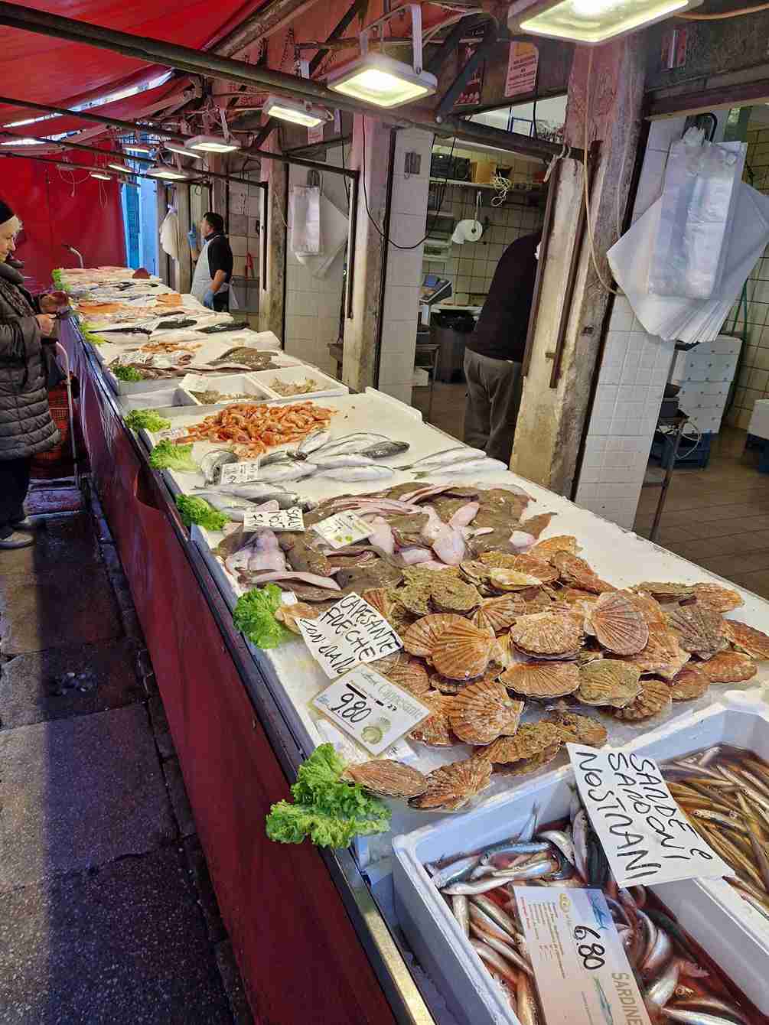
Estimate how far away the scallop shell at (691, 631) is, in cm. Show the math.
Endpoints: (668, 622), (723, 622)
True size ≈ 14.1 cm
Size in the image = 723 − 668 = 55 px
Focal length ≈ 660 px
Distance from the camera = focal length × true size ÷ size in the image = 660 × 14.1 ÷ 55 = 169.2 cm
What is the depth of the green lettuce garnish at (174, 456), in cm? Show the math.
Endpoints: (149, 454), (191, 454)
True size ≈ 17.7 cm
Size in the image = 191 − 149 = 42 px
Distance from the camera = focal length × true size ÷ size in the image = 660 × 17.7 ÷ 42 = 278.1 cm
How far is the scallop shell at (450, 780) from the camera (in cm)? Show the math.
Endpoints: (409, 804), (492, 769)
True size ≈ 16.1 cm
Size in the image = √((492 − 409)² + (804 − 769)²) = 90 px
Distance from the camera = focal length × true size ÷ size in the image = 660 × 16.1 ÷ 90 = 118.1 cm
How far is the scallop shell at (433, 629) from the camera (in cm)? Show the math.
Endpoints: (408, 653), (456, 614)
True size ≈ 15.1 cm
Size in the image = √((456 − 408)² + (653 − 614)²) = 62 px
Distance from the camera = focal length × true size ÷ size in the image = 660 × 15.1 ÷ 62 = 160.7 cm
